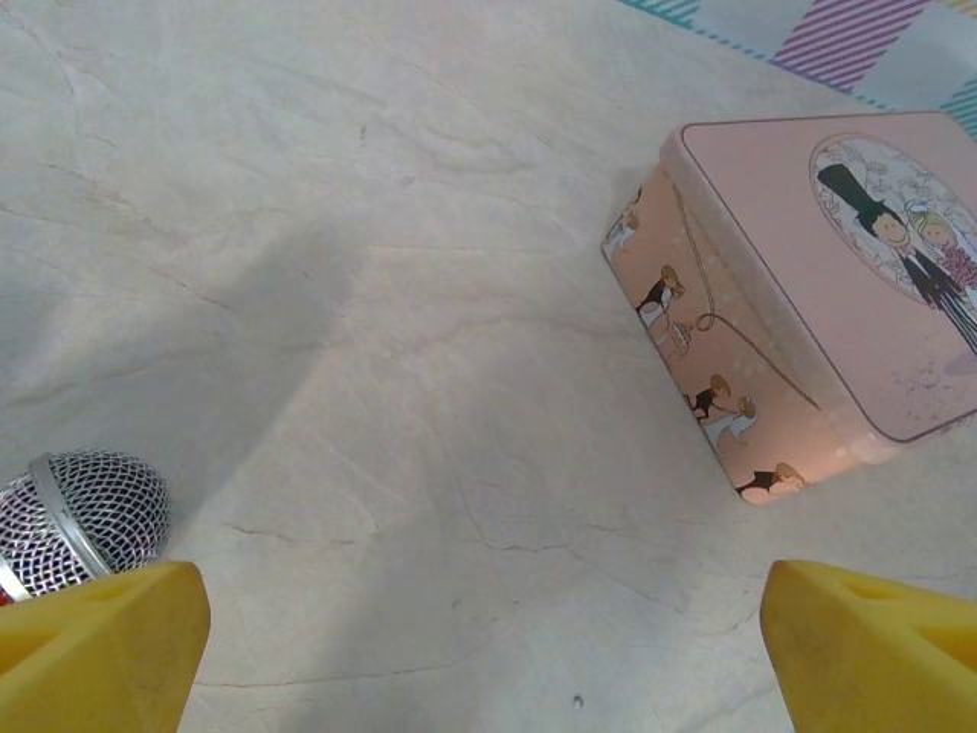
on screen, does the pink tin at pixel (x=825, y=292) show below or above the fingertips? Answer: Above
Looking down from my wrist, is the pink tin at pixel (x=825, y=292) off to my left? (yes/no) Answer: No
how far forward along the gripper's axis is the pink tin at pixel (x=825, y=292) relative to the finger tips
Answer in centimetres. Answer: About 18.1 cm
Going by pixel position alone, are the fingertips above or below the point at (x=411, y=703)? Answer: Above
